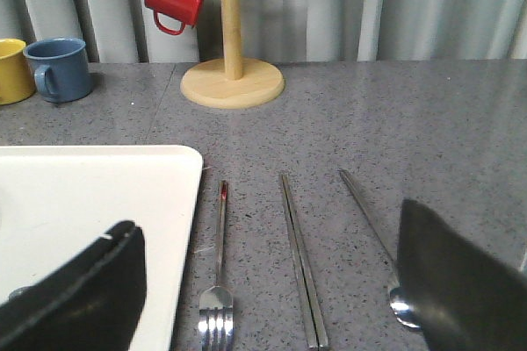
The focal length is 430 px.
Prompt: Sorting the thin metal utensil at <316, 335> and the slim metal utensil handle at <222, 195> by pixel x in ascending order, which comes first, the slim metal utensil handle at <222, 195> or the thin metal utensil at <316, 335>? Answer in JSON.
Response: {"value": "the slim metal utensil handle"}

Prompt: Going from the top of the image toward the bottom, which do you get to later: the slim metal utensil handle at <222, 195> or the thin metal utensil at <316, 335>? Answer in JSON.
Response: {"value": "the thin metal utensil"}

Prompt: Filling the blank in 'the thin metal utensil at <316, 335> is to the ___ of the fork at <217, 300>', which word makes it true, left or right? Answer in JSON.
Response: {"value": "right"}

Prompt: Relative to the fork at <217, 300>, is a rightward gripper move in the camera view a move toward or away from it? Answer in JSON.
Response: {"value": "away from"}

